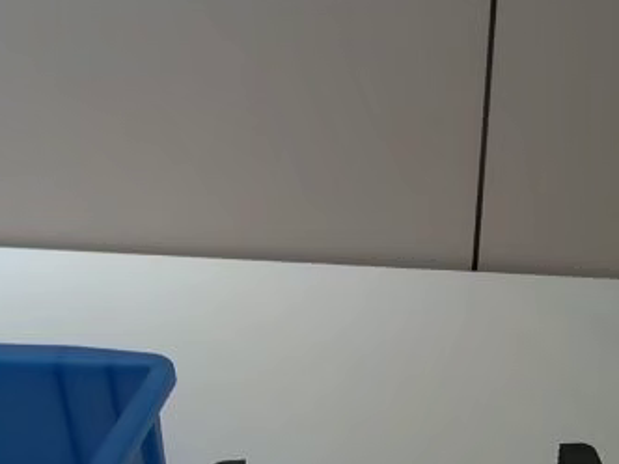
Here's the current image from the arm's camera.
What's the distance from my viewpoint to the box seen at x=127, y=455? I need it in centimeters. 27.3
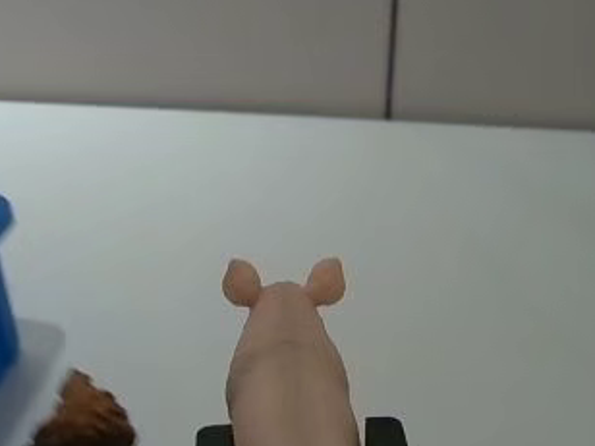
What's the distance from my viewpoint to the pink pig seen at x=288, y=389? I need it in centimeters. 16.3
